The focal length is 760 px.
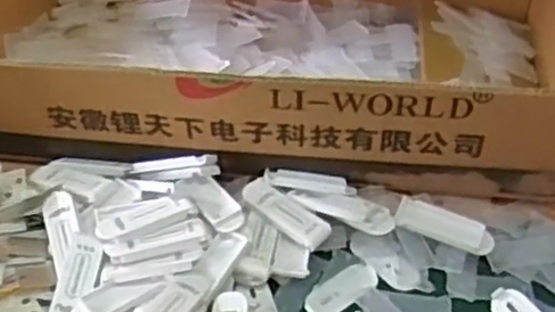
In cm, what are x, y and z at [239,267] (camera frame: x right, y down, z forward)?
(-2.2, 6.3, 43.1)

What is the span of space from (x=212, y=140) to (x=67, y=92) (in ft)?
0.311

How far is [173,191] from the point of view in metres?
0.448

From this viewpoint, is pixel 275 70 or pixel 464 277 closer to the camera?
pixel 464 277

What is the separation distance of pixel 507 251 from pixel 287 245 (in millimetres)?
131

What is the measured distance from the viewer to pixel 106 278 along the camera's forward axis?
414 millimetres

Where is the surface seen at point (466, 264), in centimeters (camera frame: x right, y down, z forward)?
(11.0, 6.3, 44.9)

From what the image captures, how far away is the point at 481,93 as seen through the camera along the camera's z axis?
0.429 meters

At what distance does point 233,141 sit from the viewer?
47.3 cm

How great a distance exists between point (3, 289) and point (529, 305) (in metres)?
0.288

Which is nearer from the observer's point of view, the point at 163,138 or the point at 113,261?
the point at 113,261

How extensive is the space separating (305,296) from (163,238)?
8.7cm

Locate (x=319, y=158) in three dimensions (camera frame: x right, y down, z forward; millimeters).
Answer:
(26, 2, 477)

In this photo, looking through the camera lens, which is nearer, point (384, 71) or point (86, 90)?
point (86, 90)

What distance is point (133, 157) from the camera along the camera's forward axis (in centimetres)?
49.1

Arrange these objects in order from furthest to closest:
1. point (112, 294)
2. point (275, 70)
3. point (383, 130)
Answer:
point (275, 70)
point (383, 130)
point (112, 294)

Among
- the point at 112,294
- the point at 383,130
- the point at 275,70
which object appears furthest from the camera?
the point at 275,70

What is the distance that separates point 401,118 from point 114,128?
179mm

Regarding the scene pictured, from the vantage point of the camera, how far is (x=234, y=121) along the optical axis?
1.506 ft

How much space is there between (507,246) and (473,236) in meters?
0.023

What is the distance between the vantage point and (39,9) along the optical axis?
617 mm

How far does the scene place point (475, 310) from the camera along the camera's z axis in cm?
42.9

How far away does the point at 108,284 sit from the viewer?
412 mm
